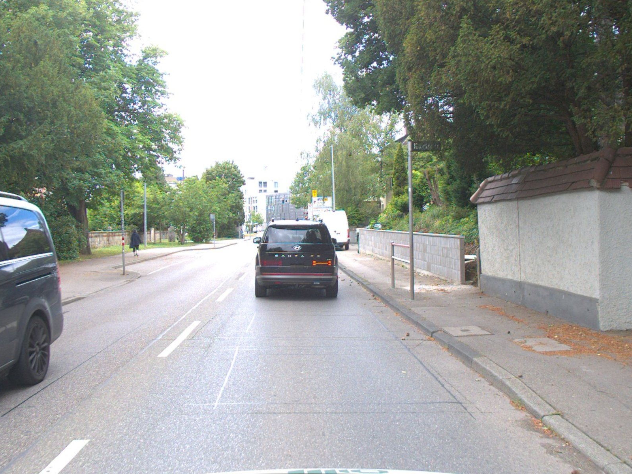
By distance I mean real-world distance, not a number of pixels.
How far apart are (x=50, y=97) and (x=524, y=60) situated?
18.2 metres

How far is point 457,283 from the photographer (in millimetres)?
14809

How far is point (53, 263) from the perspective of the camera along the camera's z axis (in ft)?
22.0

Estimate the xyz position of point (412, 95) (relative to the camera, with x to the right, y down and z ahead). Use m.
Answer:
(1.38, -1.94, 9.19)

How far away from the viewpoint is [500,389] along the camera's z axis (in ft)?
19.4

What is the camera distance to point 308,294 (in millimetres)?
14353

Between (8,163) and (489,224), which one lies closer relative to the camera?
(489,224)

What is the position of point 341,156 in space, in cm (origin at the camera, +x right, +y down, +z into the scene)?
(238, -707, 5864)

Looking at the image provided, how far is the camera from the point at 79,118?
22697 millimetres

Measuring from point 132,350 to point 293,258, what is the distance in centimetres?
614

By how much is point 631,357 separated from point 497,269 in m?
5.97

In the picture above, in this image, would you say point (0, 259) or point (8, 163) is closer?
point (0, 259)

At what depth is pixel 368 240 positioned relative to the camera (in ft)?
110

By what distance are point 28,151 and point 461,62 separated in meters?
16.4

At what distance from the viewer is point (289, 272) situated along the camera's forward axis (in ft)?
43.9

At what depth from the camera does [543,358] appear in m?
6.65

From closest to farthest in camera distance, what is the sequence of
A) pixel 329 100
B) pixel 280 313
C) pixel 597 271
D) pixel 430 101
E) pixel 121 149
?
1. pixel 597 271
2. pixel 430 101
3. pixel 280 313
4. pixel 121 149
5. pixel 329 100

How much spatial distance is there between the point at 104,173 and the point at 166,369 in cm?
2645

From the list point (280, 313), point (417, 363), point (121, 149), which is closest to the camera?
point (417, 363)

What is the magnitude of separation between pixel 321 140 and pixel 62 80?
39223 mm

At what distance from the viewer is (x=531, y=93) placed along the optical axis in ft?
29.2

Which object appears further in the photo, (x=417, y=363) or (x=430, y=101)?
(x=430, y=101)

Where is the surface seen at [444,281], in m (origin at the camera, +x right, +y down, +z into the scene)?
(3.15, 1.04, 15.67)
